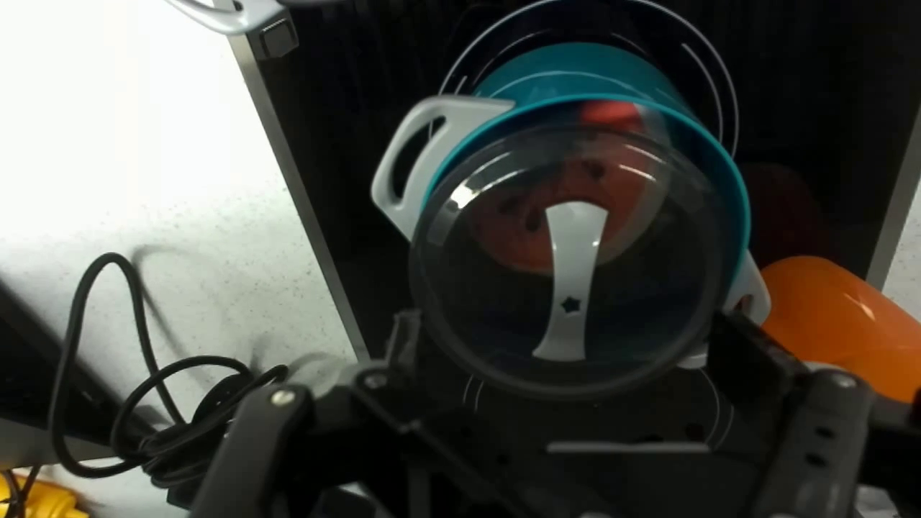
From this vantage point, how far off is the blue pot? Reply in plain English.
The scene depth at the blue pot is 175 mm.
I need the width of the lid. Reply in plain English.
For the lid, the width is 102 mm.
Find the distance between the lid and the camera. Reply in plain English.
The picture puts the lid at a depth of 170 mm.
